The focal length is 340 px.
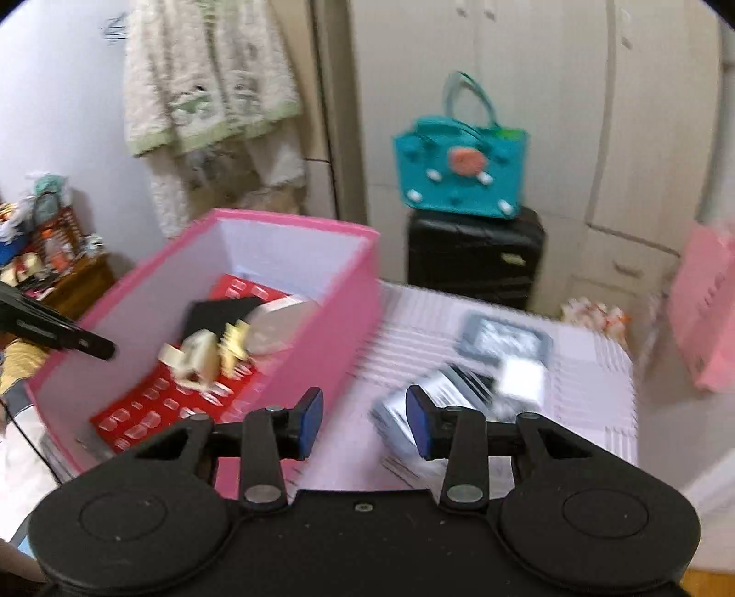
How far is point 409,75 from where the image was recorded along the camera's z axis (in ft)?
2.50

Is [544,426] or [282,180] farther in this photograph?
[282,180]

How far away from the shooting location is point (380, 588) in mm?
37

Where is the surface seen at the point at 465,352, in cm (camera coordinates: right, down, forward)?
(10.0, 3.5, 32.4)

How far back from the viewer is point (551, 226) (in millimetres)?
875

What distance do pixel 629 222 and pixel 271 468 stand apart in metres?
1.08

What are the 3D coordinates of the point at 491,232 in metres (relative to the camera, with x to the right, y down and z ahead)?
(0.309, -0.201, 0.767)

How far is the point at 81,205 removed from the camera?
1.01 metres

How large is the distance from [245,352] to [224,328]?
0.170 feet

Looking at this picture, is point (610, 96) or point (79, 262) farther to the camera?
point (79, 262)

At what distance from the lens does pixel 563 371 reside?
0.30 m

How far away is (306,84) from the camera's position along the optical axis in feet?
3.18

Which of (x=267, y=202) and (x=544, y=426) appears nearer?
(x=544, y=426)

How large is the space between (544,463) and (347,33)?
1.18 m

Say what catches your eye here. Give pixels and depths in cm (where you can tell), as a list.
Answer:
- striped silver packet (441, 395)
- pink paper bag (703, 308)
- black suitcase (473, 257): 81.3 cm
- teal felt bag (460, 170): 71.1 cm
- box (331, 322): 24.4 cm

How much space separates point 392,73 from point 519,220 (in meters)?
0.54

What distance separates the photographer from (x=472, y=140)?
2.199 ft

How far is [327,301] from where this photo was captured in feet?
0.75
